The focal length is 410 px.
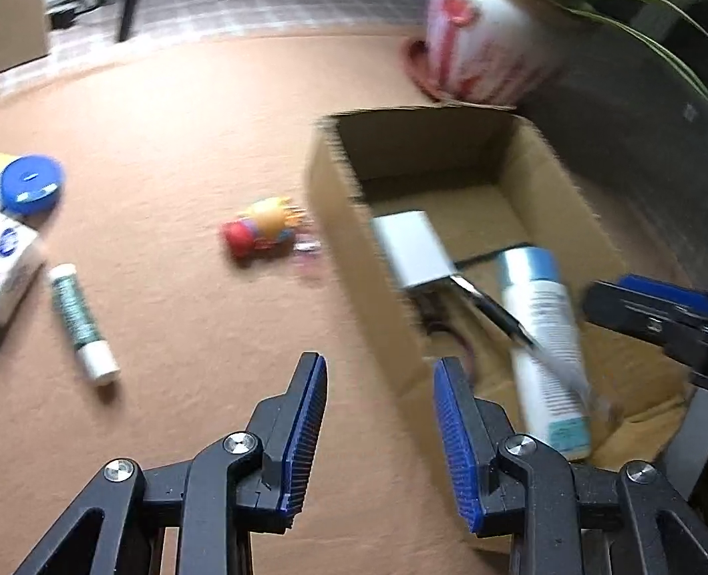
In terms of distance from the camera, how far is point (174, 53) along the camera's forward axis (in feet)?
0.998

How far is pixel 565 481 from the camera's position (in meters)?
0.064

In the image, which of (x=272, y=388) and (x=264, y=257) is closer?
(x=272, y=388)

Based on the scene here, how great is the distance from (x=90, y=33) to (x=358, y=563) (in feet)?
1.622

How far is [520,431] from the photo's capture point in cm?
22.3

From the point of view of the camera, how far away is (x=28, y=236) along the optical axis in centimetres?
17.8

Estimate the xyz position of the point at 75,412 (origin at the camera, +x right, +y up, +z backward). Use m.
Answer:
(-0.145, -0.067, -0.170)

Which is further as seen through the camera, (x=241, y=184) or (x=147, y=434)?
(x=241, y=184)

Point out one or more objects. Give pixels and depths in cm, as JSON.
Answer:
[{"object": "green tube", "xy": [79, 322], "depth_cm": 17.7}, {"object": "blue round lid", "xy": [30, 182], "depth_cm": 19.6}, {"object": "box", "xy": [339, 215], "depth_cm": 22.0}]

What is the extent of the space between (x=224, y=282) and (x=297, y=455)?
164mm

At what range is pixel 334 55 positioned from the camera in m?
0.358

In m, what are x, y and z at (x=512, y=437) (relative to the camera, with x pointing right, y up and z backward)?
(0.033, -0.033, -0.079)

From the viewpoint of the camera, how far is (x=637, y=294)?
13.7 cm

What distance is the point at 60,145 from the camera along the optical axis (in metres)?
0.233

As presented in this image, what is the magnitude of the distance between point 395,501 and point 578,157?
1.324 feet

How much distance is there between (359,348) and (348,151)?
12.3 cm

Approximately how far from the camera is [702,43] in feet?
2.668
